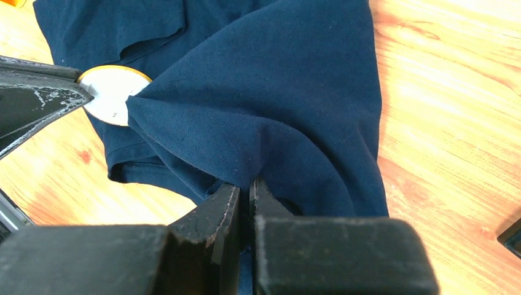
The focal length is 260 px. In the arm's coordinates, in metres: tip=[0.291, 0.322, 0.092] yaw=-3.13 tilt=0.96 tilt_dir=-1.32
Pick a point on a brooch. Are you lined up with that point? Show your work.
Brooch: pixel (109, 99)
Where the gripper would land, going straight down: (280, 171)
Offset right in the picture ≈ -0.071 m
Offset up in the picture ≈ 0.045 m
Picture right, in the arm's axes = (cos(yaw), sin(yaw)) = (cos(-3.13), sin(-3.13)) = (-1.000, -0.012)
Picture up, in the arm's axes = (-sin(yaw), cos(yaw)) = (0.012, -1.000)
Move = offset right × picture right + offset up × picture up = -0.071 × (-1.000, -0.012) + 0.045 × (0.012, -1.000) = (0.072, -0.044) m
Target = tip + move = (0.291, 0.322) + (0.072, -0.044) = (0.363, 0.278) m
Distance to move = √(0.072² + (-0.044)²) = 0.084 m
Lined up (within 0.02 m)? 0.084 ≥ 0.02, so no
